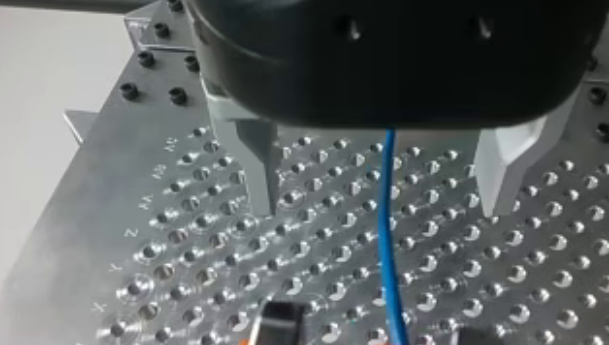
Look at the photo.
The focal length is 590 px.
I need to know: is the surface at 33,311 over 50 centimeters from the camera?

No

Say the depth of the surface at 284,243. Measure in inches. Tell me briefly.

The camera is separated from the surface at 284,243 by 11.1 inches.

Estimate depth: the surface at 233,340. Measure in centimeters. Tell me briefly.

The surface at 233,340 lies at roughly 25.2 centimeters from the camera.

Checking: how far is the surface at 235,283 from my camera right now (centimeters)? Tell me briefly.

The distance from the camera to the surface at 235,283 is 27.0 centimeters.

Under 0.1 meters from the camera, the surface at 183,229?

No

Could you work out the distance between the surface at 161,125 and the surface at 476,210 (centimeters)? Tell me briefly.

Measured in 3D, the distance from the surface at 161,125 to the surface at 476,210 is 18.0 centimeters.

